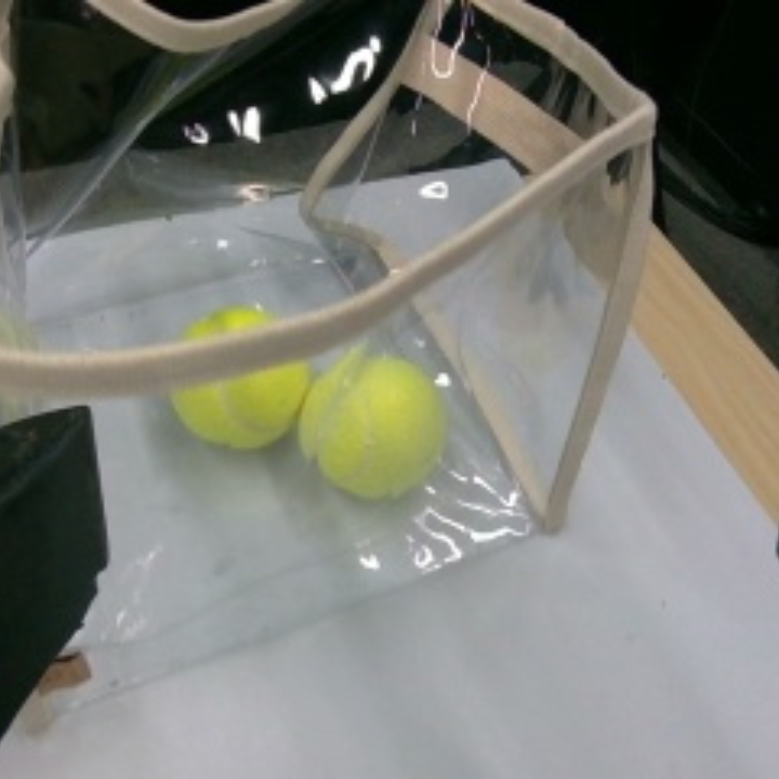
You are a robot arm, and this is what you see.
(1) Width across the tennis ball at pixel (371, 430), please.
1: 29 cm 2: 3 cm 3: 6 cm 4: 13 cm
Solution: 3
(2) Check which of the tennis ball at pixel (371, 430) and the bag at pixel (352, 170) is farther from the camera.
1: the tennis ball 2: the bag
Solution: 2
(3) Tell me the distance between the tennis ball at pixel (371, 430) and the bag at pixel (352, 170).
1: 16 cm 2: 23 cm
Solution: 1
